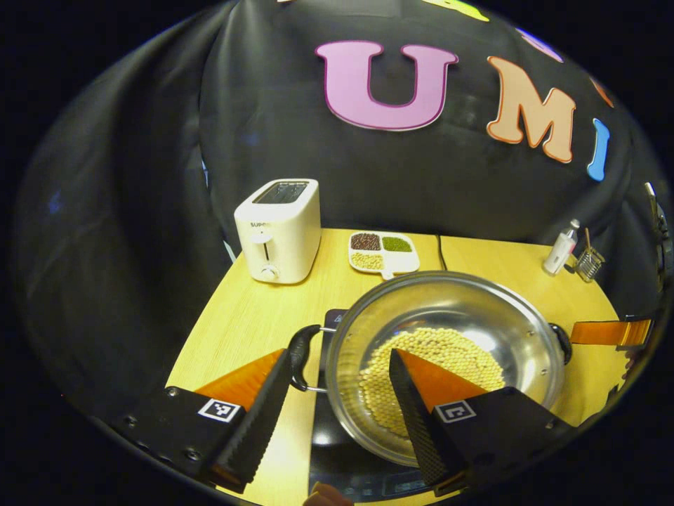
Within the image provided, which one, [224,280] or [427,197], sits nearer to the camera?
[224,280]

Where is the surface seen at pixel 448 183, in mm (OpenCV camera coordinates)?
(272, -195, 479)

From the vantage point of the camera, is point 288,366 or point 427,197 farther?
point 427,197

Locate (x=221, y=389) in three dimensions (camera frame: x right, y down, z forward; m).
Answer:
(-0.056, 0.074, 0.078)

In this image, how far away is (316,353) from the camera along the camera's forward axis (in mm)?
294

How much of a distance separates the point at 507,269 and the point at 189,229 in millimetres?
858

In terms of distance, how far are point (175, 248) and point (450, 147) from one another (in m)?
0.751

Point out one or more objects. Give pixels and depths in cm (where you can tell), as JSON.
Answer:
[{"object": "white toaster", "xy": [279, 228], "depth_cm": 35.2}, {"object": "steel pot", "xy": [447, 330]}, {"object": "black induction cooktop", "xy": [342, 453]}]

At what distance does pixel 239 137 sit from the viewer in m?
0.459

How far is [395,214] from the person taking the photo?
57.1cm

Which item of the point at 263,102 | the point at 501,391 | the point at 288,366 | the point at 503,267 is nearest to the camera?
the point at 501,391

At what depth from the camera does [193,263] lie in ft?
1.897

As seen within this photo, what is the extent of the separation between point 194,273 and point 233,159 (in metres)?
0.401

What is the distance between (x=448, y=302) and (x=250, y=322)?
1.023 feet

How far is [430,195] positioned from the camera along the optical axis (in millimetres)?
514

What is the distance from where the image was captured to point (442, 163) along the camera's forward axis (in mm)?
445

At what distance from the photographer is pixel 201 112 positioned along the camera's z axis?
0.383 metres

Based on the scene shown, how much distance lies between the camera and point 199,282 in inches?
24.49
